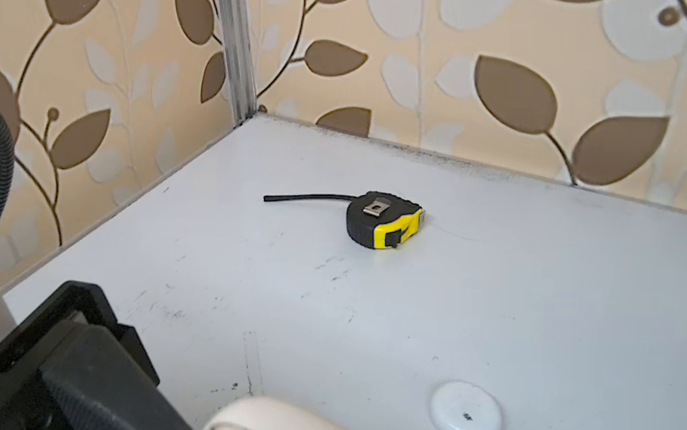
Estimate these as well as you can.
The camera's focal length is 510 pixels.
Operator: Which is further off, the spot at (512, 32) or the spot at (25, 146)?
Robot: the spot at (512, 32)
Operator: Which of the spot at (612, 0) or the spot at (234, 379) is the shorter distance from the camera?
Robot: the spot at (234, 379)
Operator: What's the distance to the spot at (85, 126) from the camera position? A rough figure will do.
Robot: 65 cm
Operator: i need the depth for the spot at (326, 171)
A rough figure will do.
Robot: 74 cm
